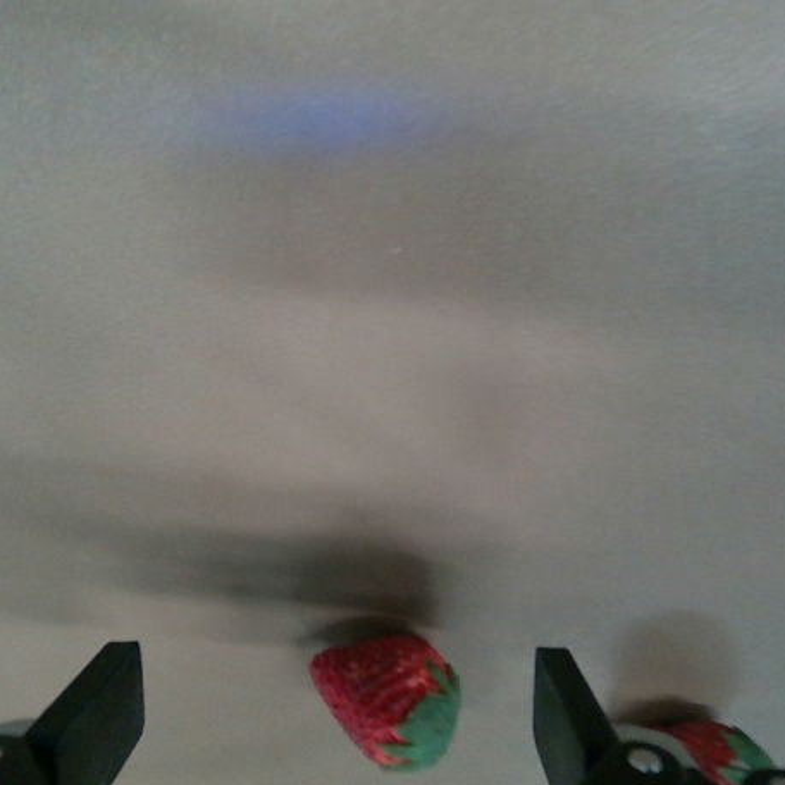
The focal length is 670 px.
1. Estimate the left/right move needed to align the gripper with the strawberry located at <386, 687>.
Just about 0.010 metres to the right.
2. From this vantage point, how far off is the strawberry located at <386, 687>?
Its depth is about 0.162 metres.
